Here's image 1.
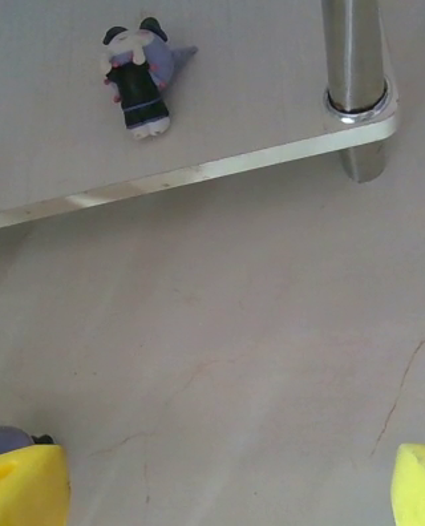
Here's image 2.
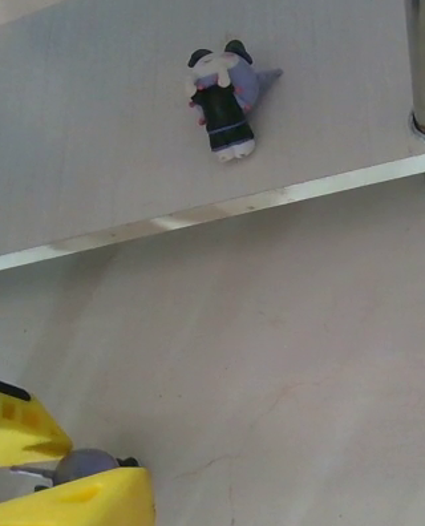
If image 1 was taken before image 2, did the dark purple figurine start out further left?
yes
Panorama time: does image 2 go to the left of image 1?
yes
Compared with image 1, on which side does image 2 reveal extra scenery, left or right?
left
